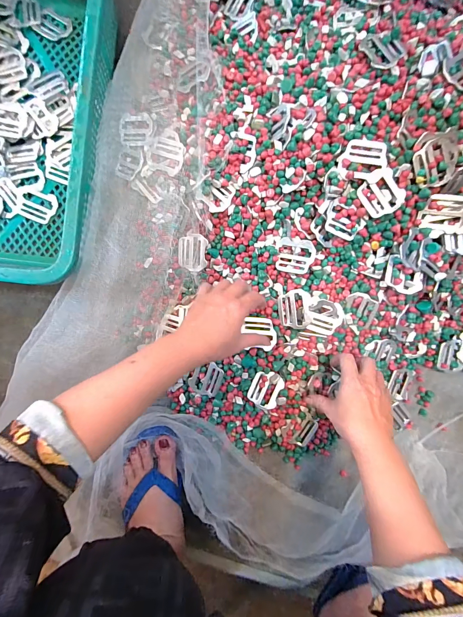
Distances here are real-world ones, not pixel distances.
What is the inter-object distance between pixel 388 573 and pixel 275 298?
32.4cm

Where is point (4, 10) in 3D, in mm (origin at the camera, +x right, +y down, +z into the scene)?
(-357, -468, 459)

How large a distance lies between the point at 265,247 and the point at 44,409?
0.333m

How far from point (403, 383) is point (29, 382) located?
22.04 inches

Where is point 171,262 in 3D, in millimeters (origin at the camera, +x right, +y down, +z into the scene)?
(-96, -73, 466)

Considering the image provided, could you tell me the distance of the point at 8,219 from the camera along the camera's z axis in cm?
46.1

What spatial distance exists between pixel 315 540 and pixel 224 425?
0.214 m

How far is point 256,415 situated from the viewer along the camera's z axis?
18.39 inches

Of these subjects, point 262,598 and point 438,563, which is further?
point 262,598

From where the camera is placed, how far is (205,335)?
333 millimetres

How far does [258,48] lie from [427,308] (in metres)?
0.457

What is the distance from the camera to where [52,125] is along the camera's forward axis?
452 mm

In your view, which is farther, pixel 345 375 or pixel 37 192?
pixel 37 192

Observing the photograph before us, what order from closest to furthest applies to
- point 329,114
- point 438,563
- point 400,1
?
point 438,563 → point 329,114 → point 400,1

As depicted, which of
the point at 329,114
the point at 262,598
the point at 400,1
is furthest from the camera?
the point at 262,598

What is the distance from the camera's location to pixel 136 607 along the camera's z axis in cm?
18.3

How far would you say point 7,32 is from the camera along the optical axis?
1.507 ft

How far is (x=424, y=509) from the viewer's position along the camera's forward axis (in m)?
0.299

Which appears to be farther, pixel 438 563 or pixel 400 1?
pixel 400 1

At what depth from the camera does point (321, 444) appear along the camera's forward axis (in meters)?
0.485

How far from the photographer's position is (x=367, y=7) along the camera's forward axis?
0.405 metres

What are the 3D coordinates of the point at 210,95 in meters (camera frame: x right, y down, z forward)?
(-0.030, -0.307, 0.421)

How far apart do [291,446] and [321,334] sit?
0.195 meters
